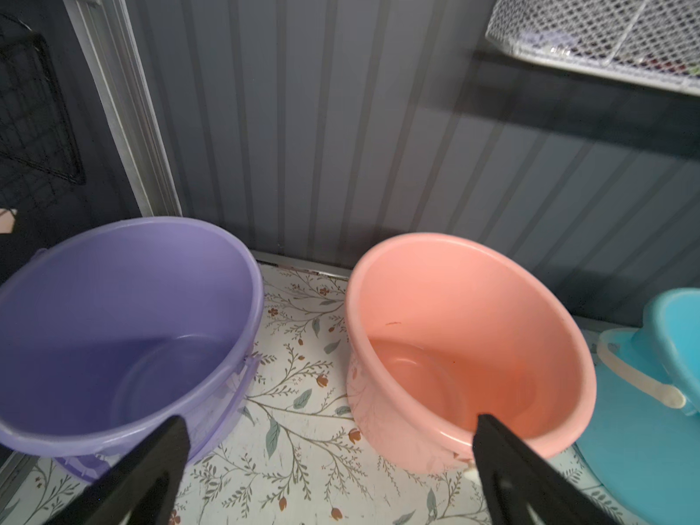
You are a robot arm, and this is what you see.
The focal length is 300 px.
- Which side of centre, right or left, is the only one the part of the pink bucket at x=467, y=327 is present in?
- Right.
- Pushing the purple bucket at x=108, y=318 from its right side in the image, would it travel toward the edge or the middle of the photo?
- The edge.
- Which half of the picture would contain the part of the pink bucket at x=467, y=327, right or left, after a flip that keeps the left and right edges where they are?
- Right.
